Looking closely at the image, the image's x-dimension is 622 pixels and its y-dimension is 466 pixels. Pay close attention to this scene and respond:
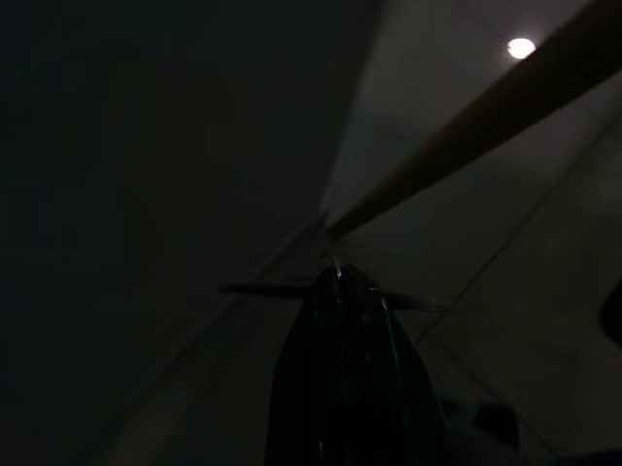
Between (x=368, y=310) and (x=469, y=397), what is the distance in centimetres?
67.6

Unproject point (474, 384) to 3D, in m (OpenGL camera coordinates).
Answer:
(0.281, -0.256, -0.657)

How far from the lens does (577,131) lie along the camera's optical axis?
31.51 inches

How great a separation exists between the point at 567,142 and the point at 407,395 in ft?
3.018

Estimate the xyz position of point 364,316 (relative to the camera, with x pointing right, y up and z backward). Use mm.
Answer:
(11, -17, -82)

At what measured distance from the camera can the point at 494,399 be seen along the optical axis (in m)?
0.654

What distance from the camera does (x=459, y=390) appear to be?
0.653 m

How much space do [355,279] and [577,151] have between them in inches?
35.61

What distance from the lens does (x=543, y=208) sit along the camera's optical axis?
0.766 meters

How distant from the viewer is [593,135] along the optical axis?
800mm

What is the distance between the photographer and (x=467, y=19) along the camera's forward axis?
2.719ft

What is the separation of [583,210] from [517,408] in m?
0.419

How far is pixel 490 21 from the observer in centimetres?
82.9

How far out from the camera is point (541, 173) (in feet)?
2.563

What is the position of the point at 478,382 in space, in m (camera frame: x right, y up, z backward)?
(0.288, -0.253, -0.658)

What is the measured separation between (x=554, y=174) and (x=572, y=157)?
57mm

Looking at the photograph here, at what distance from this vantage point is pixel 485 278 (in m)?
0.706
